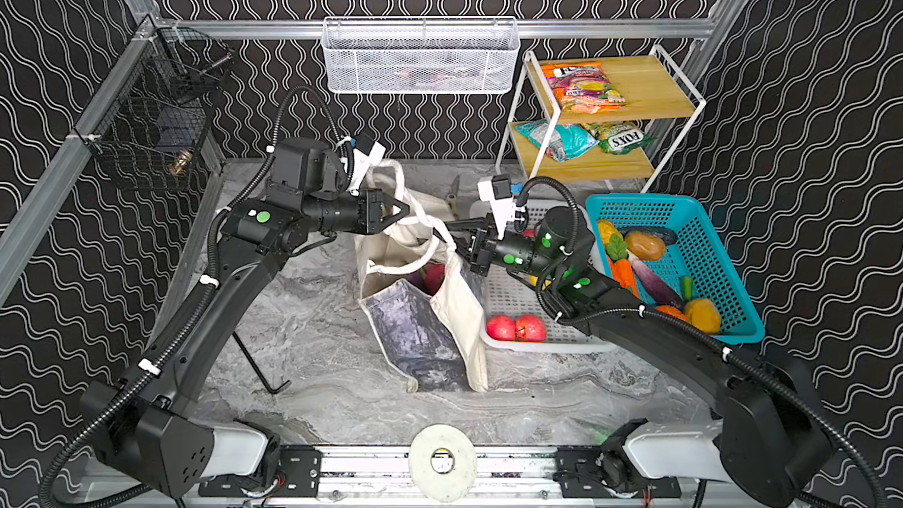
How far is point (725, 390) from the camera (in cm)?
44.6
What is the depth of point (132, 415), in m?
0.388
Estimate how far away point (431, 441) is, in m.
0.791
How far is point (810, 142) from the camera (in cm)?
72.3
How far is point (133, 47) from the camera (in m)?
0.879
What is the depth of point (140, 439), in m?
0.387
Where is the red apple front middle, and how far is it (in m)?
(529, 328), 0.867 m
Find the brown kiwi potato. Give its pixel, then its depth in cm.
(651, 249), 100.0 cm
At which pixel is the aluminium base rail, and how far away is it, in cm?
(371, 473), 77.2 cm
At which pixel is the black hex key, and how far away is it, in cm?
(238, 337), 91.3 cm
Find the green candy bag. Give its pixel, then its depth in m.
(620, 137), 1.019 m
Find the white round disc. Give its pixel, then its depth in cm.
(439, 487), 74.2 cm
